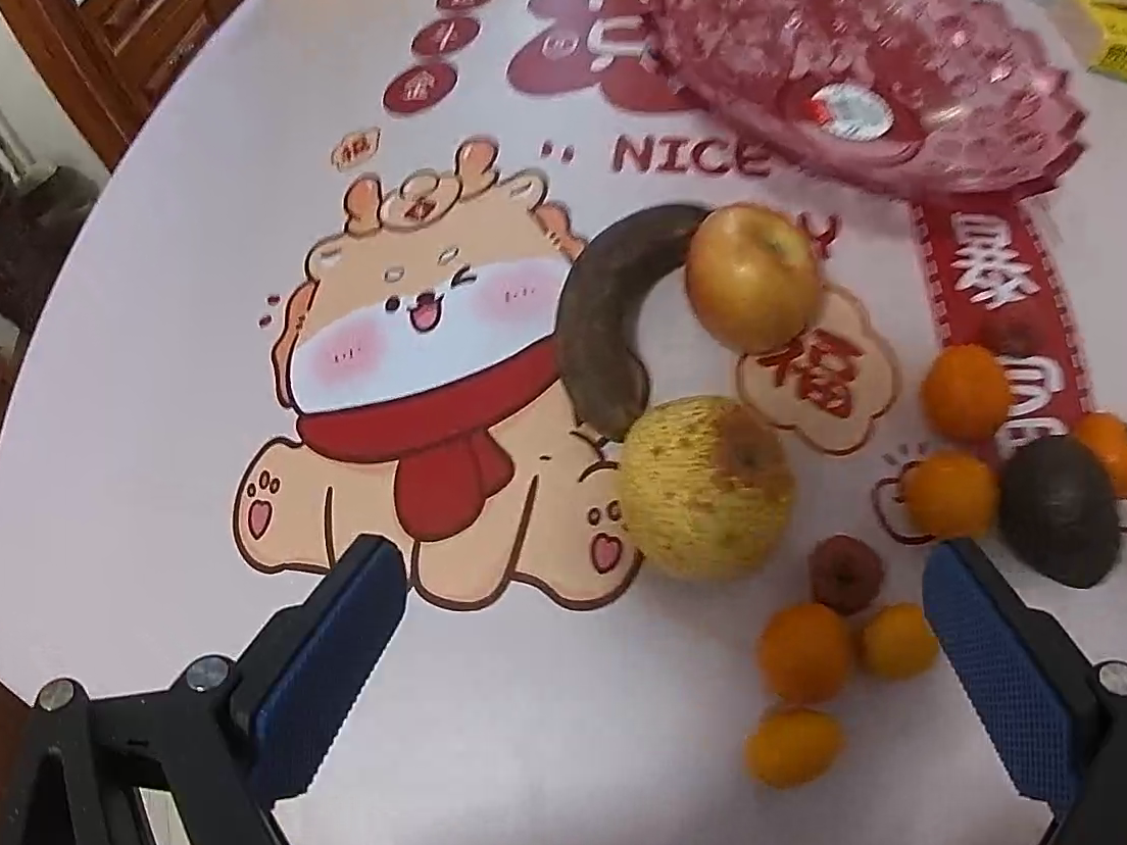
I'm trying to figure out the layout here. Is the blackened banana located at column 605, row 317 on the left or the right of the small red fruit located at column 847, row 574 in the photo?
Answer:
Left.
Should the red-yellow apple located at column 751, row 278 be moved right or left so that it lands in the horizontal middle of the photo?
Answer:
Left.
Going by the photo, to move the dark avocado located at column 1060, row 510 to where the red-yellow apple located at column 751, row 278 is, would you go right or left?
Answer:
Left.
The red-yellow apple located at column 751, row 278 narrower than 29 millimetres?
Answer:
No.
